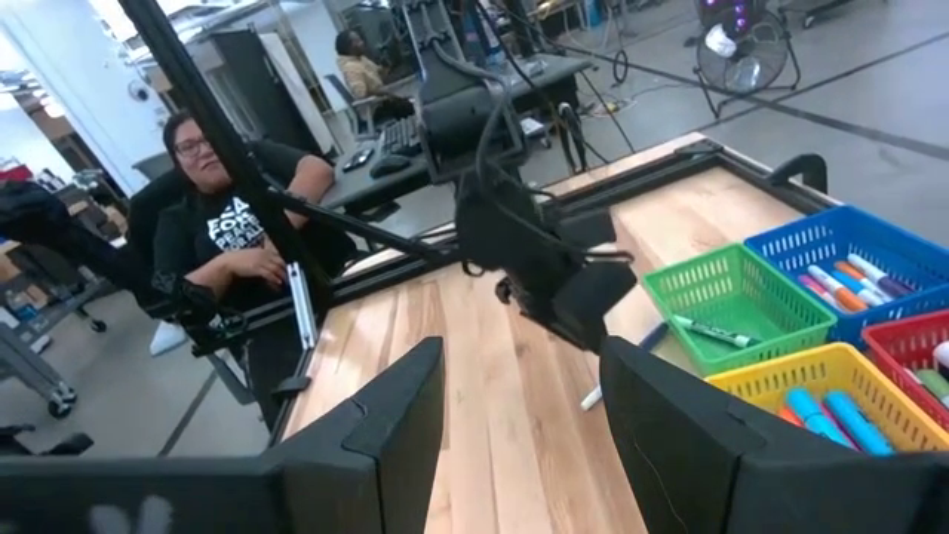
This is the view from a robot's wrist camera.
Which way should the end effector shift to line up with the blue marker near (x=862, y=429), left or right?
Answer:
right
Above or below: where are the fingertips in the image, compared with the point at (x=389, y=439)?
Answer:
above
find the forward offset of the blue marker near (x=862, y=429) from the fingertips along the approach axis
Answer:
17.6 centimeters
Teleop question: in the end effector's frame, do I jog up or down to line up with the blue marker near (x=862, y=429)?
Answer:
down
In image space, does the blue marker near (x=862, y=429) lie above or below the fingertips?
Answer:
below
